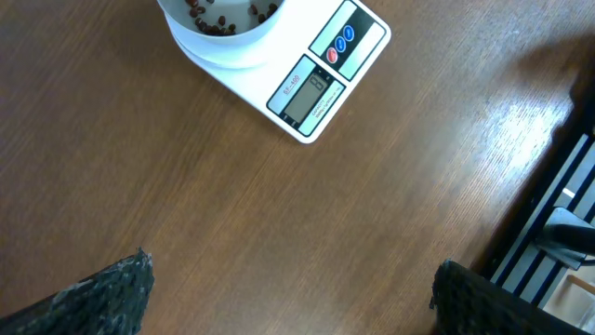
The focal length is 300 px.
Q1. from the fingertips, is the scale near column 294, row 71 under 100 mm away
Return a boolean.
A1. false

Q2. The red button near column 331, row 52: nearer than 400 mm to the end effector's fingertips? Return a boolean.
A2. true

Q3. Measure the gap from the fingertips to the blue MODE button near column 348, row 31. Measure in mm. Tell me briefly.
A3. My estimate: 283 mm.

